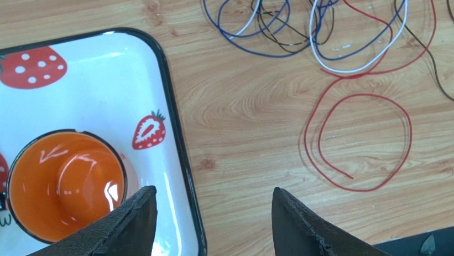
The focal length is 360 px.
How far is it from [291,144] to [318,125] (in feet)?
0.113

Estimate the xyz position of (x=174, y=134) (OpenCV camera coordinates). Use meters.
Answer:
(-0.052, 0.007, 0.356)

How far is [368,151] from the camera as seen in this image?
38.3 cm

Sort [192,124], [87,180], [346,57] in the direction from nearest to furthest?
[87,180], [192,124], [346,57]

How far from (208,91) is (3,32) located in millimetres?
221

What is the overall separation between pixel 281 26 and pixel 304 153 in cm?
13.8

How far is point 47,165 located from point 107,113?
0.284 feet

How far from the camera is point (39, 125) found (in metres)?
0.351

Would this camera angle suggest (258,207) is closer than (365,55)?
Yes

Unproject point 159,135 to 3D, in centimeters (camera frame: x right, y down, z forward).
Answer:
(-6.8, 0.8, 36.0)

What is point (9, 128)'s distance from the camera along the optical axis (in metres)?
0.348

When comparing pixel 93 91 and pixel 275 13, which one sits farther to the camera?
pixel 275 13

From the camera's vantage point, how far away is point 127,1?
38.4 cm

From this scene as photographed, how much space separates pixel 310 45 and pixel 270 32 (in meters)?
0.046

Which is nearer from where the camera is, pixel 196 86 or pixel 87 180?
pixel 87 180

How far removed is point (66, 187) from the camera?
1.101ft

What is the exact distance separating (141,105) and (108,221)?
27.3 cm

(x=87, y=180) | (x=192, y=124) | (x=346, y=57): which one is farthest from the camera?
(x=346, y=57)

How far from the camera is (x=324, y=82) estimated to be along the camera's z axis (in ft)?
1.281

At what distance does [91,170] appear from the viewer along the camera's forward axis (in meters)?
0.341

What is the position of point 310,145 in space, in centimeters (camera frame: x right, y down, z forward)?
(8.7, 1.9, 37.8)

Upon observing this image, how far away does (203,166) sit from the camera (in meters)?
0.363

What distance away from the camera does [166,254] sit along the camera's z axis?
34.1 cm
